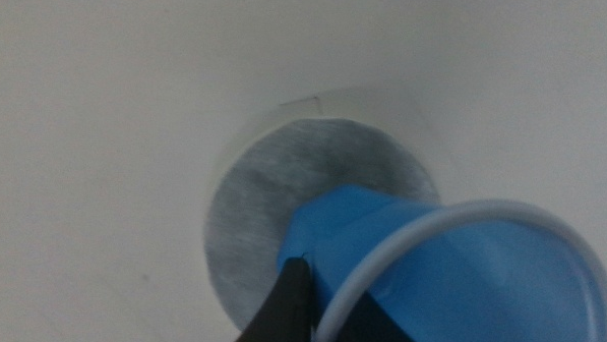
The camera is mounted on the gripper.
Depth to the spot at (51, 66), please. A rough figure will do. 16 centimetres
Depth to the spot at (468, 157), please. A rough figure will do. 19 centimetres
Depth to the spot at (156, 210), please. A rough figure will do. 18 centimetres
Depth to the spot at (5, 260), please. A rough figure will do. 17 centimetres
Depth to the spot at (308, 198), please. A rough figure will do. 18 centimetres
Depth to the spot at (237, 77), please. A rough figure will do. 17 centimetres
